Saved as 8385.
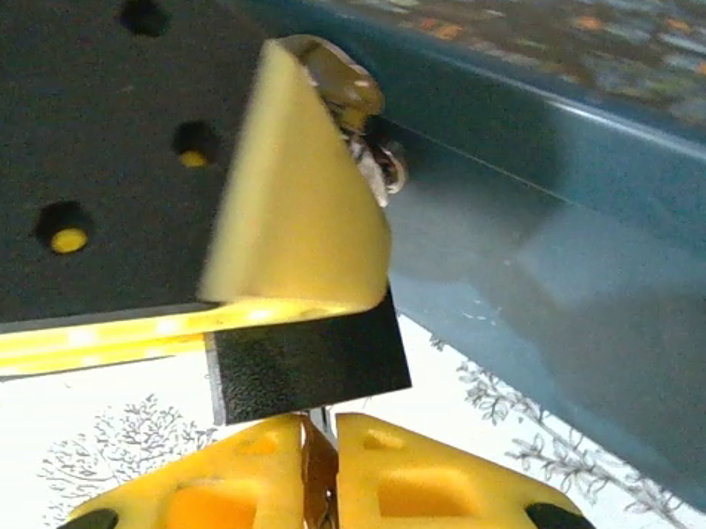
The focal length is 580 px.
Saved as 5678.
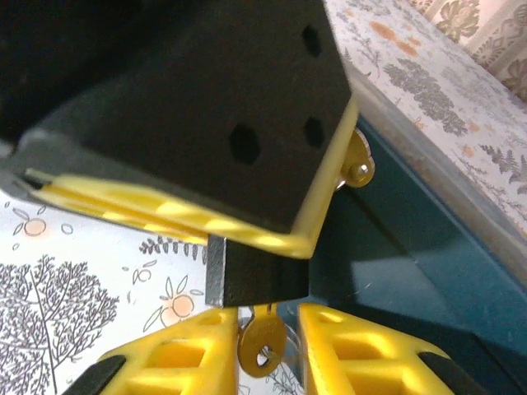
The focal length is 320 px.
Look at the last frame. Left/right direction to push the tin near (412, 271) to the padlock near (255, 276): left.
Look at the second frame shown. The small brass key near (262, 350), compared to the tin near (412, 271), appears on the left side in the image.
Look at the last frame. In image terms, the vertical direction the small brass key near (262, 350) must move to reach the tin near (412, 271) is up.
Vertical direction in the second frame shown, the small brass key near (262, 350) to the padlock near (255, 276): up.
